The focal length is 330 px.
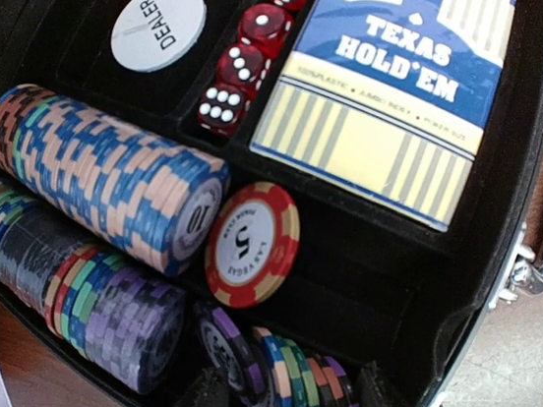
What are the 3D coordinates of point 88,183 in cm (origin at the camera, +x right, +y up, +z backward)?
(-5.4, 0.6, -8.7)

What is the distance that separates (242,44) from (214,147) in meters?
0.039

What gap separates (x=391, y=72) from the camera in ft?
0.298

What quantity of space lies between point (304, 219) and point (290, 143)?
0.090 ft

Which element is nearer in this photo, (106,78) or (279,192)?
(279,192)

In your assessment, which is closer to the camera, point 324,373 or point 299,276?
point 324,373

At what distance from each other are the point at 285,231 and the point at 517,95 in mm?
85

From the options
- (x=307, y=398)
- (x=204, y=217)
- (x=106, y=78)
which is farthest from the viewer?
(x=106, y=78)

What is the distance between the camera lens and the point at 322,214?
103 mm

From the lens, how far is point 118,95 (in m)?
0.132

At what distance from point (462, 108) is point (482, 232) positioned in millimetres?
38

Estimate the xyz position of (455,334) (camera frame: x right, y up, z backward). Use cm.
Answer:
(5.3, -3.8, -8.0)

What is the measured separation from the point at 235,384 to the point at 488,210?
0.093 meters

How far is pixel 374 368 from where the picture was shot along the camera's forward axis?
84 millimetres

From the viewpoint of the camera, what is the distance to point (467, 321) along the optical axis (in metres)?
0.079

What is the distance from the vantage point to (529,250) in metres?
0.082

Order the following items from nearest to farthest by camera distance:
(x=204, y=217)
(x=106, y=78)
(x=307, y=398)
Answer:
1. (x=307, y=398)
2. (x=204, y=217)
3. (x=106, y=78)

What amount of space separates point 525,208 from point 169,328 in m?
0.113

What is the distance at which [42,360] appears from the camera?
0.143 m

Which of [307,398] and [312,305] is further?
[312,305]

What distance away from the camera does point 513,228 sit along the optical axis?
0.242ft

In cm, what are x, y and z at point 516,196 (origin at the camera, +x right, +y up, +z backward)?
(6.6, 0.3, -7.3)

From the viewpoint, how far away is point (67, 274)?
0.092 metres
